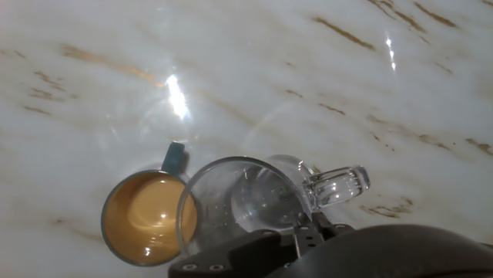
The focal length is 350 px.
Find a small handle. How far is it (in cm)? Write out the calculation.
Location: (172, 164)
Edge pixels: (168, 174), (179, 143)
Size in the image = √((179 − 168)² + (174 − 143)²) = 33 px
Real size ≈ 3.3 cm
Depth = focal length × real size / size in the image = 350 × 3.3 / 33 = 35.0 cm
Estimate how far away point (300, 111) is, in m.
0.439
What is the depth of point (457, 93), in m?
0.475
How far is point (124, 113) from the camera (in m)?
0.402
